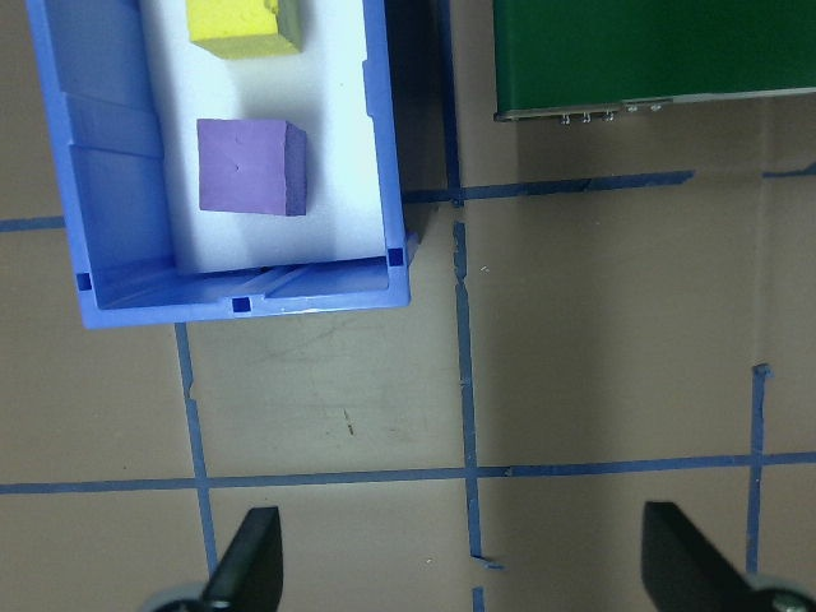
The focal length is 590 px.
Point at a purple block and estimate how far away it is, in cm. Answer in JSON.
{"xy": [251, 166], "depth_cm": 38.5}
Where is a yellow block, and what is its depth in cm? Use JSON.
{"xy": [241, 26], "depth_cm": 37.1}
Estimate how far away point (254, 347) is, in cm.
50.5
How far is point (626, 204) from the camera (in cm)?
46.2
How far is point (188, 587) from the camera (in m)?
0.56
